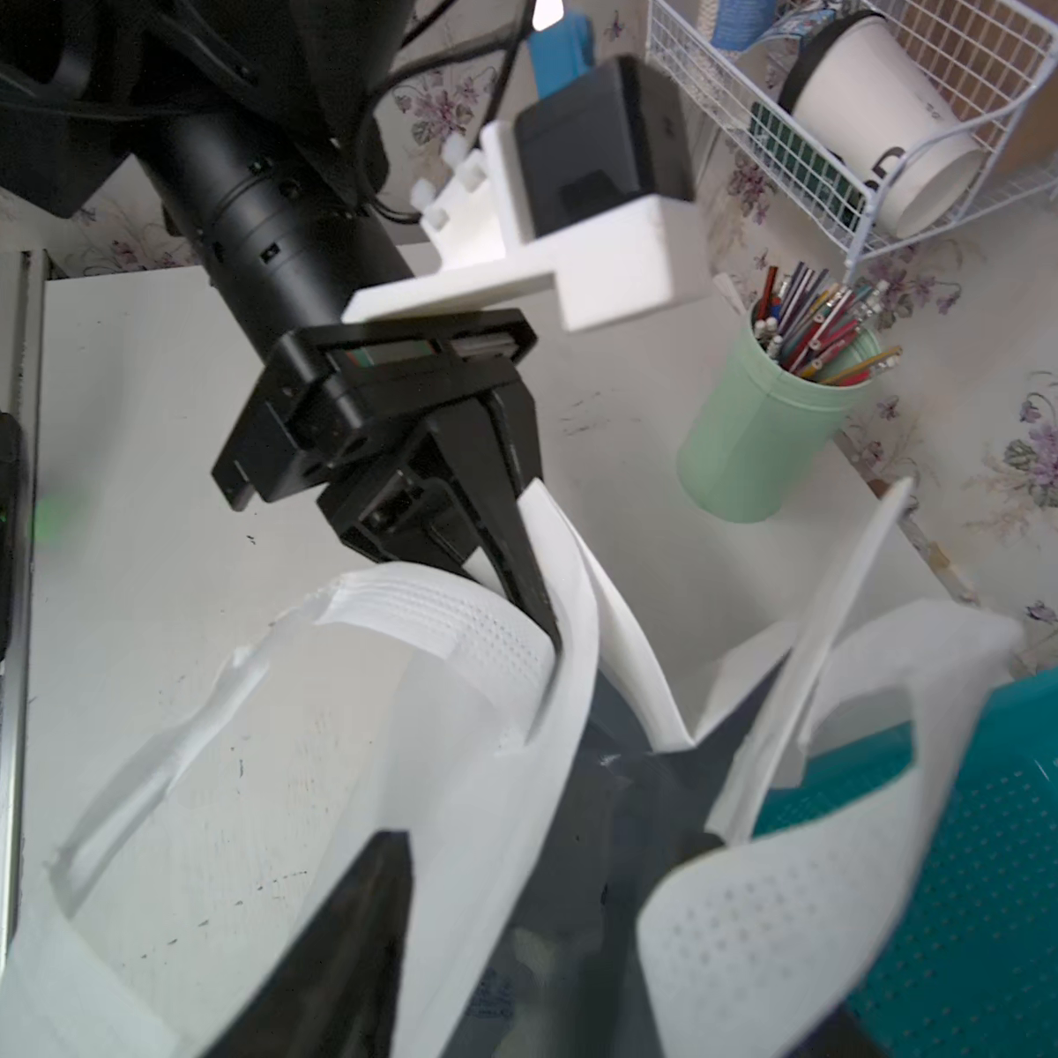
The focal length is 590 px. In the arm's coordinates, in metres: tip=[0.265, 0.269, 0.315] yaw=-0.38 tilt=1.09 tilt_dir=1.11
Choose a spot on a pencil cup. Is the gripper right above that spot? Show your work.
Pencil cup: pixel (767, 420)
Spot straight below the gripper: (460, 945)
Error right in the picture ≈ 0.200 m
Error up in the picture ≈ 0.306 m
Picture right, in the arm's axes = (cos(yaw), sin(yaw)) = (cos(-0.38), sin(-0.38)) = (0.929, -0.371)
Picture up, in the arm's axes = (-sin(yaw), cos(yaw)) = (0.371, 0.929)
Move = error right · picture right + error up · picture up = 0.200 · (0.929, -0.371) + 0.306 · (0.371, 0.929) = (0.299, 0.210) m
Goal = tip + move = (0.265, 0.269) + (0.299, 0.210) = (0.564, 0.479) m
Distance to move = √(0.299² + 0.210²) = 0.365 m
Lined up (within 0.02 m)? 0.365 ≥ 0.02, so no
